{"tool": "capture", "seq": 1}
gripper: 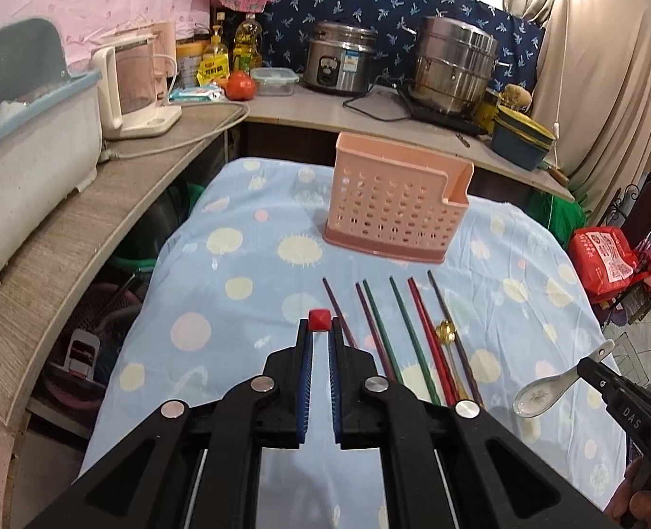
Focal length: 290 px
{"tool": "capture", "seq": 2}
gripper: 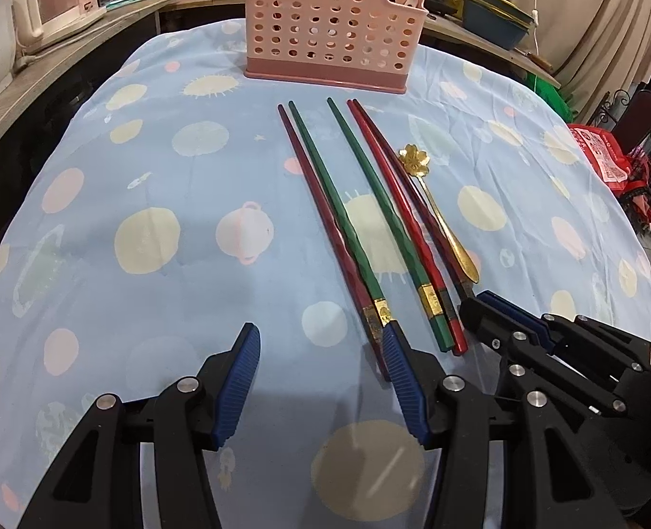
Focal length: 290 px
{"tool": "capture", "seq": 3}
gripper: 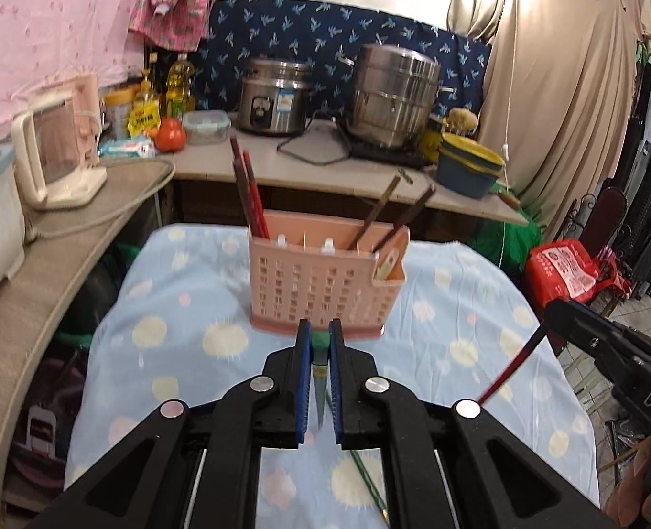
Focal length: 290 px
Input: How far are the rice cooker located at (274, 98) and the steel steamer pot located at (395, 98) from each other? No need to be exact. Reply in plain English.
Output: The distance of the rice cooker located at (274, 98) from the steel steamer pot located at (395, 98) is about 0.37 m.
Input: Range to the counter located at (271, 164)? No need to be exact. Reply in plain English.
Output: The camera sees the counter located at (271, 164) at a depth of 0.73 m.
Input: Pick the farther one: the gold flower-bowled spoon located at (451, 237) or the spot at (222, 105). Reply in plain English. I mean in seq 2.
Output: Of the gold flower-bowled spoon located at (451, 237) and the spot at (222, 105), the one with the larger depth is the spot at (222, 105).
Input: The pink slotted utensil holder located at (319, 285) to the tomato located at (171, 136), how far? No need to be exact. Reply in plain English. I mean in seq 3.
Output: Straight-line distance, the pink slotted utensil holder located at (319, 285) to the tomato located at (171, 136): 0.67 m.
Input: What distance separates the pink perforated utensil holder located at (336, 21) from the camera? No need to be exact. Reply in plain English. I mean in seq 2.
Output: The camera is separated from the pink perforated utensil holder located at (336, 21) by 0.22 m.
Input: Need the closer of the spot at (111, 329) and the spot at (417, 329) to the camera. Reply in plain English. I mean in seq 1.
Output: The nearer to the camera, of the spot at (111, 329) and the spot at (417, 329), is the spot at (417, 329).
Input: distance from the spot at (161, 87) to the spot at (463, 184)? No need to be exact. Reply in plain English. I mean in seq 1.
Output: The straight-line distance between the spot at (161, 87) and the spot at (463, 184) is 0.73 m.
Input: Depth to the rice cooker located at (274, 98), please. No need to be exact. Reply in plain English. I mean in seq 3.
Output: Relative to the camera, the rice cooker located at (274, 98) sits at a depth of 0.80 m.
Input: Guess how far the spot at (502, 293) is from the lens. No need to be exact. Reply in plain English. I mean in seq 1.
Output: The spot at (502, 293) has a depth from the camera of 0.39 m.
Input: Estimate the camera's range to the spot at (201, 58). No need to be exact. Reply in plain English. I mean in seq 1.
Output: The photo places the spot at (201, 58) at a depth of 0.71 m.
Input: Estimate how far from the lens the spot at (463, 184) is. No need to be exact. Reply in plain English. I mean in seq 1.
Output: The distance between the lens and the spot at (463, 184) is 0.37 m.
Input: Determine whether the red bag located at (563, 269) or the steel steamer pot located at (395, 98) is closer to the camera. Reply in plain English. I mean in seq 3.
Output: The nearer to the camera, of the red bag located at (563, 269) and the steel steamer pot located at (395, 98), is the steel steamer pot.
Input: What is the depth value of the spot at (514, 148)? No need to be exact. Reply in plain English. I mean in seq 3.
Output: Along the camera's viewing axis, the spot at (514, 148) is 1.03 m out.
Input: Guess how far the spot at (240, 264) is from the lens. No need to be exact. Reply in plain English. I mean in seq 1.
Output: The photo places the spot at (240, 264) at a depth of 0.37 m.
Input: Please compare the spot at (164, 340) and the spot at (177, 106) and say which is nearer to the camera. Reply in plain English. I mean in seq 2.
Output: Looking at the spot at (164, 340) and the spot at (177, 106), what sits nearer the lens is the spot at (164, 340).
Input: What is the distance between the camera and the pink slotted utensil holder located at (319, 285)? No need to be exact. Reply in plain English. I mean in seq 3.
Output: The distance from the camera to the pink slotted utensil holder located at (319, 285) is 0.33 m.
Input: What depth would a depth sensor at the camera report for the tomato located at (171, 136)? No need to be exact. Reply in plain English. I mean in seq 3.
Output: The estimated depth of the tomato located at (171, 136) from the camera is 0.68 m.
